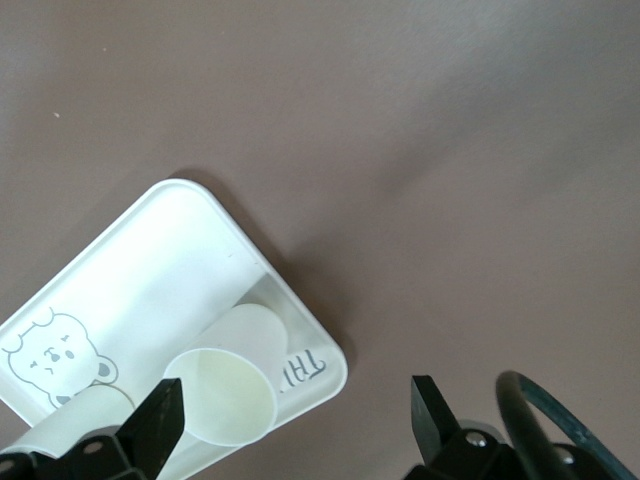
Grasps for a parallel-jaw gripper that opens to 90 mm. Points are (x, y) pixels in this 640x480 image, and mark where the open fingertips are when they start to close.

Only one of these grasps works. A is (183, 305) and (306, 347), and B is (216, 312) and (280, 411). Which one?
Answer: B

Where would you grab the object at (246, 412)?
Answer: [[184, 333], [294, 389]]

